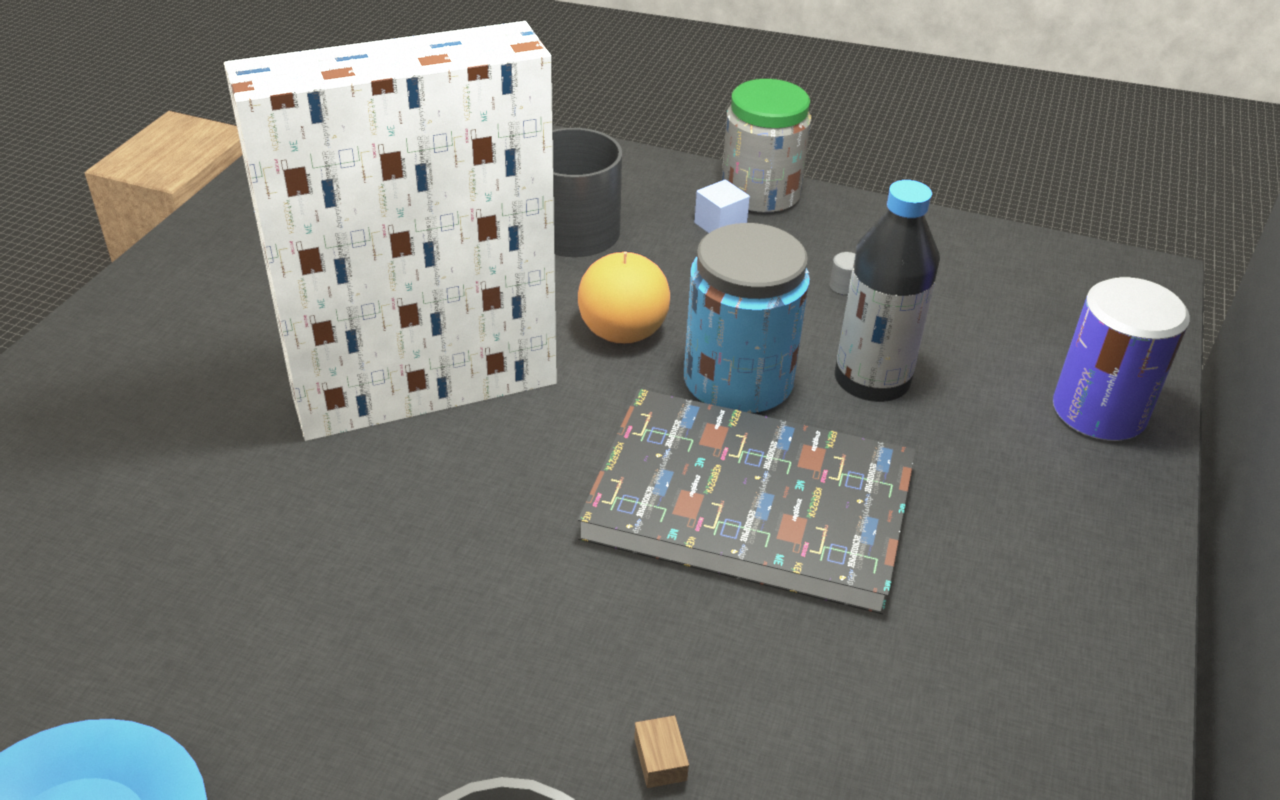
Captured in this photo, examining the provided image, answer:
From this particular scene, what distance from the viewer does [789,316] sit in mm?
917

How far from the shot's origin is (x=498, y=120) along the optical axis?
824mm

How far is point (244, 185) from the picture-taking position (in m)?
1.205

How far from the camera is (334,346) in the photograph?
2.922ft

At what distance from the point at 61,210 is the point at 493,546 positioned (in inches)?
94.17

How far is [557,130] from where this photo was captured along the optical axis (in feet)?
3.725

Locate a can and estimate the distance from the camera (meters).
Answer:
(1120, 358), 0.910 meters

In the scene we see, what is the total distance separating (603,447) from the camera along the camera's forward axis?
0.942 metres

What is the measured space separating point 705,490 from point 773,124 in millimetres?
410

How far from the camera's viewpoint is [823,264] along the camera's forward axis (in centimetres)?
113.5

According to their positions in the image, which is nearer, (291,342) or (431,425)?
(291,342)

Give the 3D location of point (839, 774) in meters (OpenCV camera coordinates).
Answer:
(0.119, 0.224, 0.735)

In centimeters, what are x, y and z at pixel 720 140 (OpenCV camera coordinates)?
(20.8, -67.1, 317.9)

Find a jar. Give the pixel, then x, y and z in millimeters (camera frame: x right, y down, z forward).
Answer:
[767,143], at (118, -238, 1140)

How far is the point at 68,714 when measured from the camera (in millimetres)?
750

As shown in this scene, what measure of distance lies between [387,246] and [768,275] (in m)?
0.273

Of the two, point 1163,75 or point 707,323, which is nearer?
point 707,323

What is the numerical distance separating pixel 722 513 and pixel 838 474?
97 millimetres
